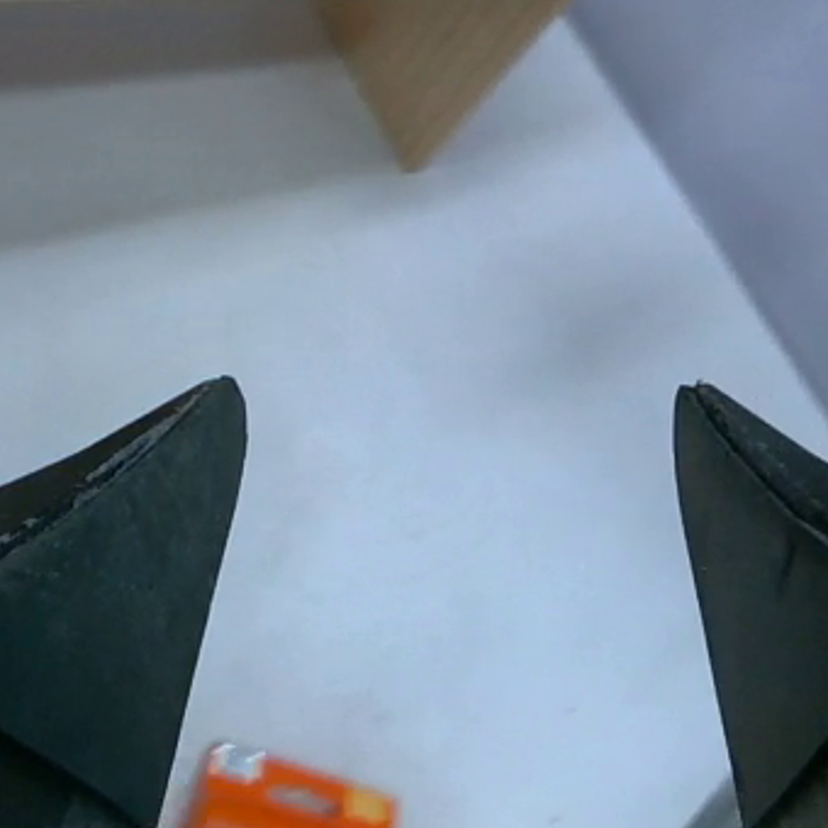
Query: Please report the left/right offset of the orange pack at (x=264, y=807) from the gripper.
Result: 3.8 inches to the left.
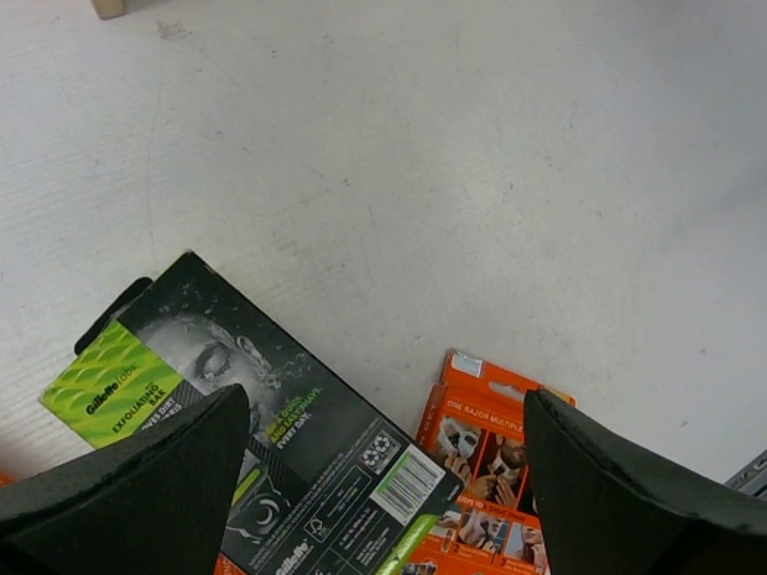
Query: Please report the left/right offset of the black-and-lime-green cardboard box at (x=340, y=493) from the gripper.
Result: 1.1 inches to the left.
